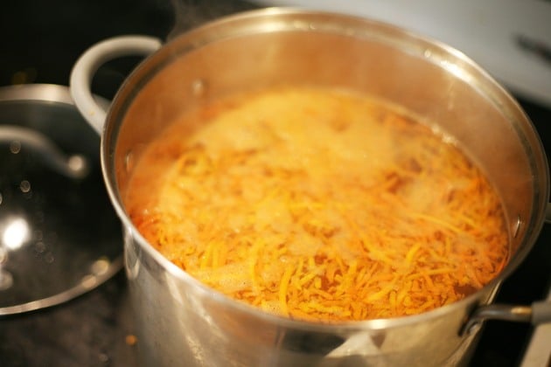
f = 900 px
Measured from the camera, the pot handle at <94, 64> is 60 cm away.
